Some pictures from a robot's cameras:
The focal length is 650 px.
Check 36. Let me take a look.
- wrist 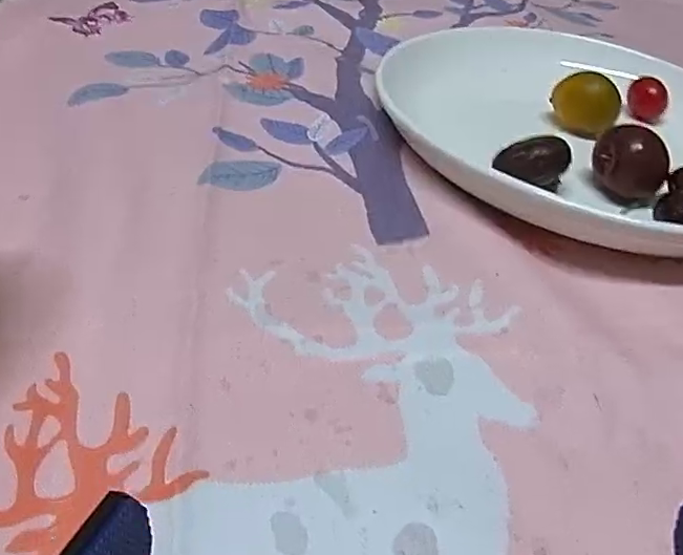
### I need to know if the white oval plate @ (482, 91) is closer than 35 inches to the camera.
Yes.

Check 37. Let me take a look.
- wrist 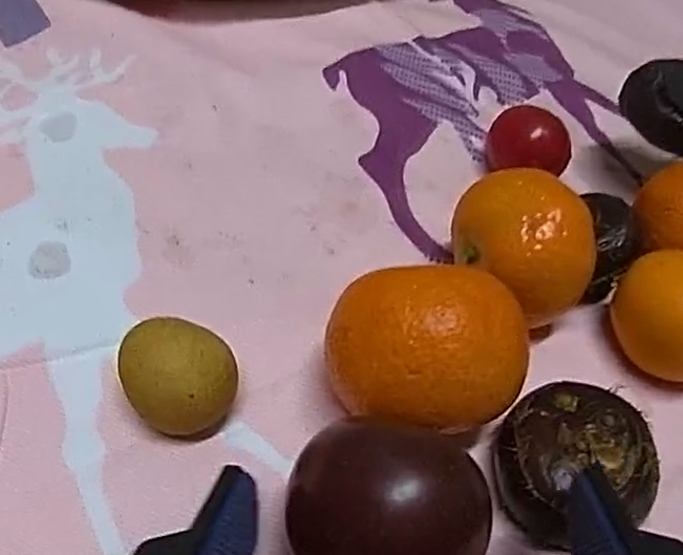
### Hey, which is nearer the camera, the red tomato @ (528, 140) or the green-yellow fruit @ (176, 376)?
Should be the green-yellow fruit.

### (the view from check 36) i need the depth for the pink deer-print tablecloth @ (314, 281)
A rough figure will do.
Approximately 10 inches.

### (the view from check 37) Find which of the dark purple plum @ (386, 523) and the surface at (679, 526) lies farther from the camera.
It would be the surface at (679, 526).

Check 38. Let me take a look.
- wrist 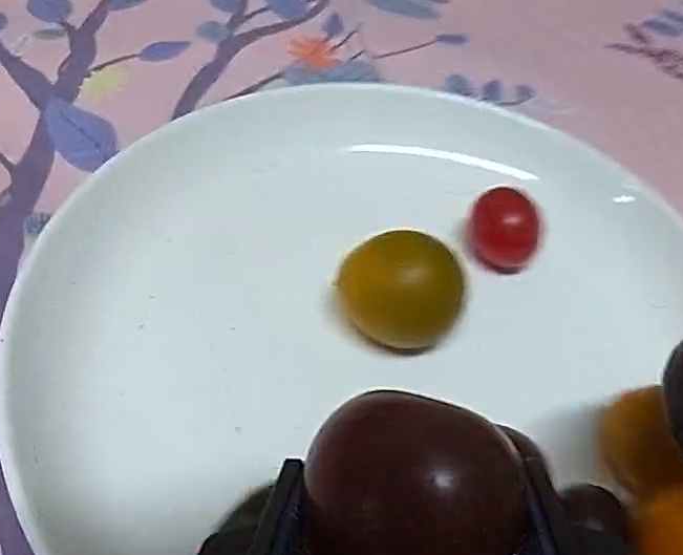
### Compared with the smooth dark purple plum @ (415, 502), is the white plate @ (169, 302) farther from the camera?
Yes.

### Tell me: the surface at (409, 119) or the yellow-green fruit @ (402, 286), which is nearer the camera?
Pretty sure it's the yellow-green fruit @ (402, 286).

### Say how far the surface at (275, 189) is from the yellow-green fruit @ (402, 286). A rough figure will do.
About 3 inches.

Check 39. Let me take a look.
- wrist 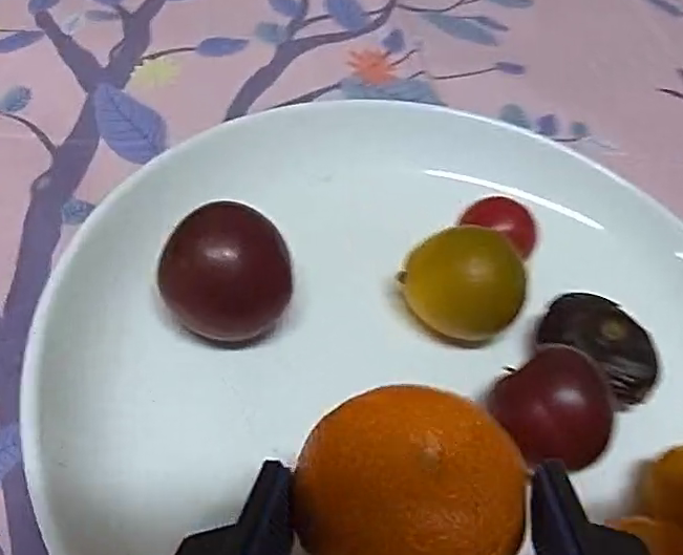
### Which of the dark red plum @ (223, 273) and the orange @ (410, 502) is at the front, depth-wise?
The orange, it seems.

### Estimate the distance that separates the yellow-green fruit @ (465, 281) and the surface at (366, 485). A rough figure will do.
roughly 4 inches

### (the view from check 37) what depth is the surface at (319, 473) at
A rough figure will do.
The depth is 4 inches.

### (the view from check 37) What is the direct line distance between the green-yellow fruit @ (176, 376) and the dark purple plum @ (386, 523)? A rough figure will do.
It's about 2 inches.

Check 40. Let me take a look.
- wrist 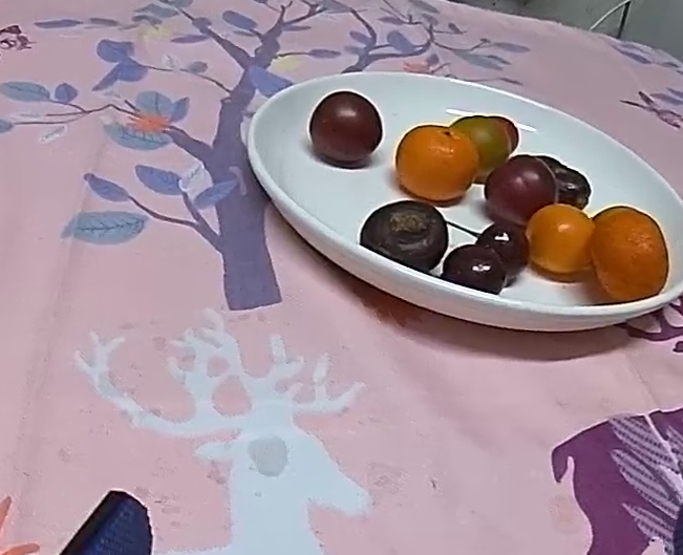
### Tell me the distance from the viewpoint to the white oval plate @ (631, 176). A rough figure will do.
About 15 inches from the camera.

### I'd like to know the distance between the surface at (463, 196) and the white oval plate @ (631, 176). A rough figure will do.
The distance is about 5 inches.

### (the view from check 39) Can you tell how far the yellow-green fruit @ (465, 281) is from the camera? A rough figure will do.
8 inches or so.

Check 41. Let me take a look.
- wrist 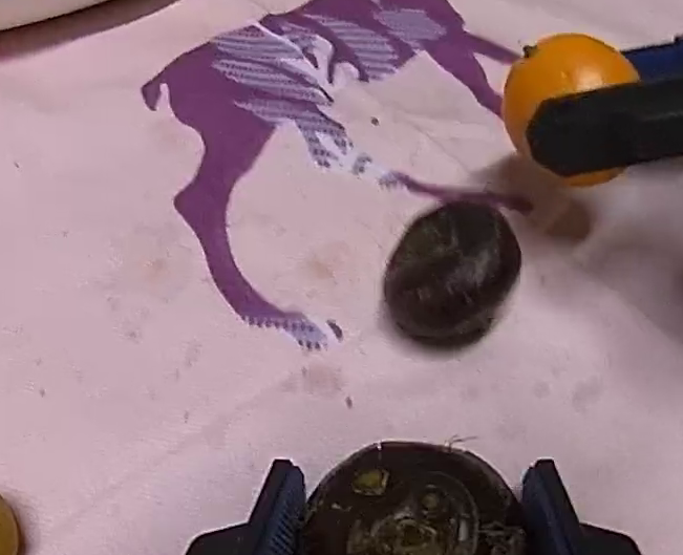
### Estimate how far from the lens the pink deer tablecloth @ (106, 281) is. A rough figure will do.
The depth is 6 inches.

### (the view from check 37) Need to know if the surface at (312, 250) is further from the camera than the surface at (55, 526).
Yes.

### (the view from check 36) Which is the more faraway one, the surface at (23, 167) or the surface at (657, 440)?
Looks like the surface at (23, 167).

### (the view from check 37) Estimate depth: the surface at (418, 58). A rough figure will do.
11 inches.

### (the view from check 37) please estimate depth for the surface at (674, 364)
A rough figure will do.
Looks like 6 inches.

